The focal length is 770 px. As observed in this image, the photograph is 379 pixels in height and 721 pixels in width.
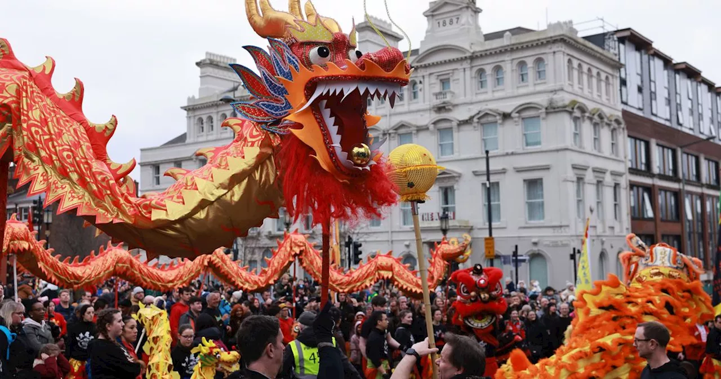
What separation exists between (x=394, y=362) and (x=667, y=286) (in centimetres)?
378

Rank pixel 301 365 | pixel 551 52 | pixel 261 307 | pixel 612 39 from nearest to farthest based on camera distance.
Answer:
pixel 301 365 < pixel 261 307 < pixel 551 52 < pixel 612 39

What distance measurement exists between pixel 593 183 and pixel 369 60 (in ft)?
110

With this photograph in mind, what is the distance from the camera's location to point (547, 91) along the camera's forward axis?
3538 centimetres

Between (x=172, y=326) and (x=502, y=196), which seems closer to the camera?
(x=172, y=326)

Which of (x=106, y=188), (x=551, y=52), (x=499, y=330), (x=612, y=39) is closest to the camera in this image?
(x=106, y=188)

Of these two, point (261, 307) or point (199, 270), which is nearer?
point (199, 270)

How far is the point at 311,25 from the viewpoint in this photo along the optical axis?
5695 millimetres

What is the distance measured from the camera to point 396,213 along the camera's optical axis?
39094 mm

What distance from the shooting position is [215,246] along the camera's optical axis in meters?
5.61

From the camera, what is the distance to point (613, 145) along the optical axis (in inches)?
1563

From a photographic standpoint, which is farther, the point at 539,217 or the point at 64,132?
the point at 539,217

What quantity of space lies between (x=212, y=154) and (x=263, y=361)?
102 inches

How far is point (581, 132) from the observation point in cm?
3612

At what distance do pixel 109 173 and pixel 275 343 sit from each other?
2239mm

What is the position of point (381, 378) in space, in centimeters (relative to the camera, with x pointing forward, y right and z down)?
(952, 26, 234)

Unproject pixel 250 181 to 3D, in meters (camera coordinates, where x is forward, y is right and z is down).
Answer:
(5.60, -0.81, -0.06)

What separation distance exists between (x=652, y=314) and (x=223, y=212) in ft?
13.4

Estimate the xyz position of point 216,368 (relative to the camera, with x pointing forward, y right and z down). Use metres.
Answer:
(7.18, -1.35, 1.67)

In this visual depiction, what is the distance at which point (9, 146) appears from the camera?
5.21 metres

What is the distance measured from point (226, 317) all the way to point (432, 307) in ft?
10.2

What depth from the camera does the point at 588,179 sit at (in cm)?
3656

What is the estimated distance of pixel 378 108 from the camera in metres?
40.2
